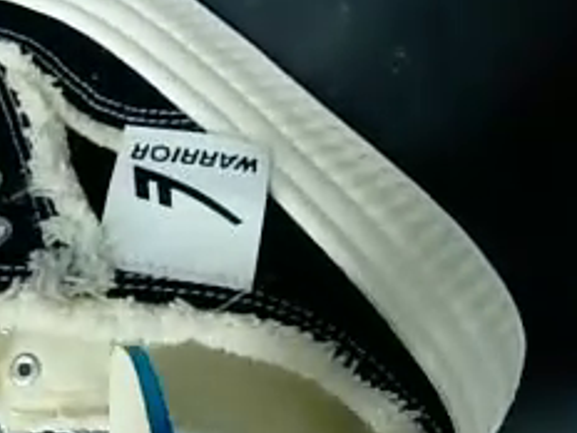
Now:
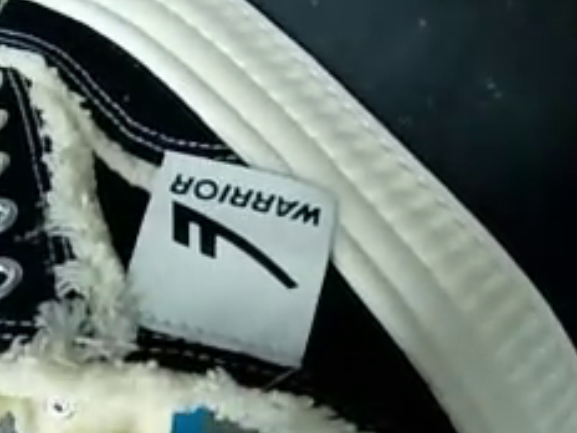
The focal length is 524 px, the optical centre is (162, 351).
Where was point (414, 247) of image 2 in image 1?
[344, 187]
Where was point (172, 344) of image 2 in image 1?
[142, 281]
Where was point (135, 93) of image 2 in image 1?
[101, 73]
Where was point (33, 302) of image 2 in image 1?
[24, 250]
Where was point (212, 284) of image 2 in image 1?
[173, 230]
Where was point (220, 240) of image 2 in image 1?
[174, 192]
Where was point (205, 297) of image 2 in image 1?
[168, 241]
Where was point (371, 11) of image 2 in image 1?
[302, 1]
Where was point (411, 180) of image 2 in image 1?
[339, 137]
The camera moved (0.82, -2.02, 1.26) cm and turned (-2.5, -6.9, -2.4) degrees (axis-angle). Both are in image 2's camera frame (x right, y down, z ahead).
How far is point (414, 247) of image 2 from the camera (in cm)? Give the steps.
Same point in image 1: (344, 187)
Lens distortion: too large to triangulate
Depth by eye: about 9.1 cm
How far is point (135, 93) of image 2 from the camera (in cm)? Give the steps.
Same point in image 1: (101, 73)
Lens distortion: too large to triangulate
Depth by eye: about 11.0 cm
